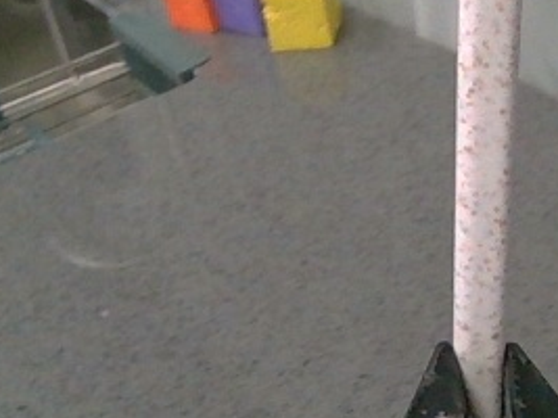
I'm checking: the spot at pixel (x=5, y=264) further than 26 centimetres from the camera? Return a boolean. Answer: True
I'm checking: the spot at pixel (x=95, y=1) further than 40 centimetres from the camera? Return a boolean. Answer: True
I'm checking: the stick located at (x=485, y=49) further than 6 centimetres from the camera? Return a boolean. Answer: True
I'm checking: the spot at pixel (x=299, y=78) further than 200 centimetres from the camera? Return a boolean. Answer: False
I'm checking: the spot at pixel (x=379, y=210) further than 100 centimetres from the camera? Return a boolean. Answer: False
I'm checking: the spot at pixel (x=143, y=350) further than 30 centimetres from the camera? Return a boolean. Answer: True
